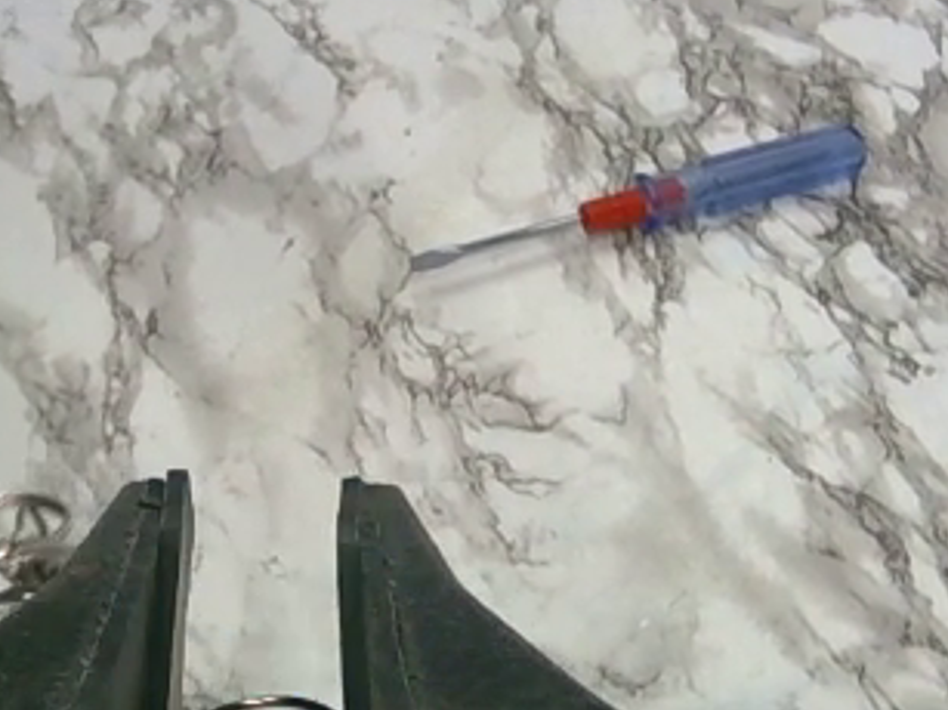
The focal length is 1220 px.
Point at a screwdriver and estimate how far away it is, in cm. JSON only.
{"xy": [807, 162], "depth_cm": 48.8}
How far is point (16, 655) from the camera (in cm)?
9.0
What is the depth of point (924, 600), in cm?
38.3
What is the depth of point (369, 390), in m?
0.465
